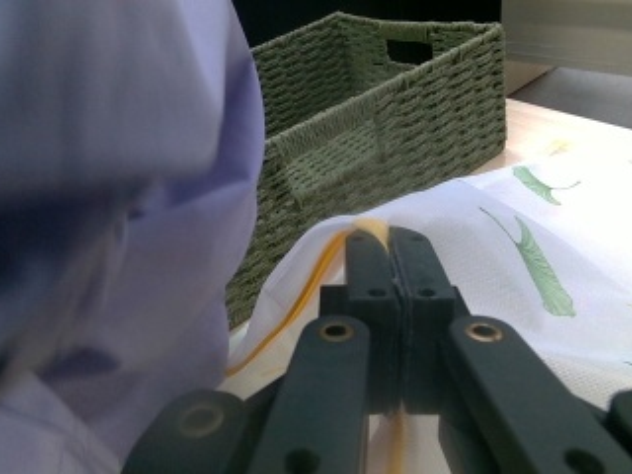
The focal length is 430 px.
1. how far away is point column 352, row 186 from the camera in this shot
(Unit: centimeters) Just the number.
33.8
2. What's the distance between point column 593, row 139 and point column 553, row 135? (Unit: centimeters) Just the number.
3.6
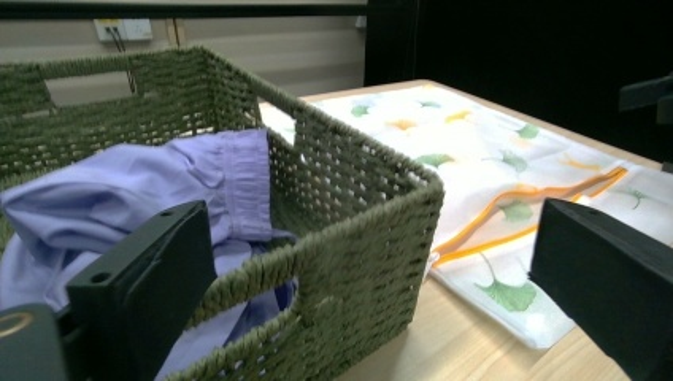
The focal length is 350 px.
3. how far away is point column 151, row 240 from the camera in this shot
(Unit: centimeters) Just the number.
6.6
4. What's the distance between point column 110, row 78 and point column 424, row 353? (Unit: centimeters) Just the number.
143.5
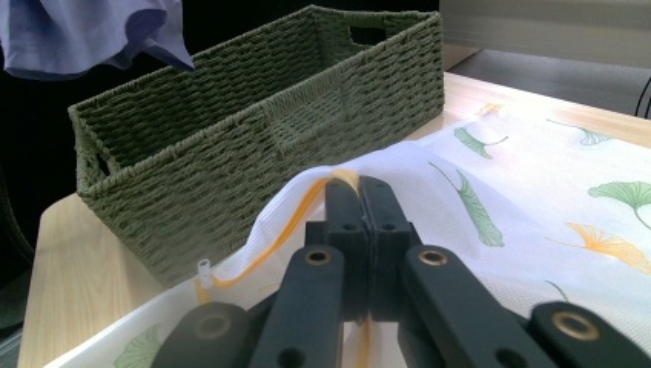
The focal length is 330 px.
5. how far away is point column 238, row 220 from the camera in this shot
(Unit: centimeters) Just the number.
31.4
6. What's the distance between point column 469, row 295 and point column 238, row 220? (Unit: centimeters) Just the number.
27.6
